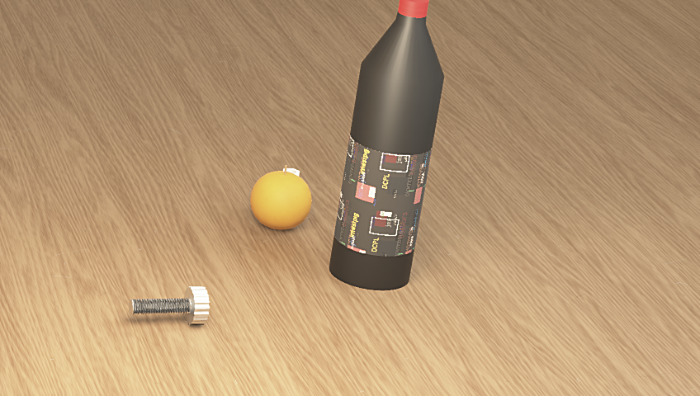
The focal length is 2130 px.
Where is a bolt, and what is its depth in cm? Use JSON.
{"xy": [186, 305], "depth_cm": 209.5}
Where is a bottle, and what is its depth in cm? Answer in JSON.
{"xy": [388, 155], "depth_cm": 220.1}
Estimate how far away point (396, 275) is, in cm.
225.9
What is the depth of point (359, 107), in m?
2.208
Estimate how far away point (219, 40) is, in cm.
299.2
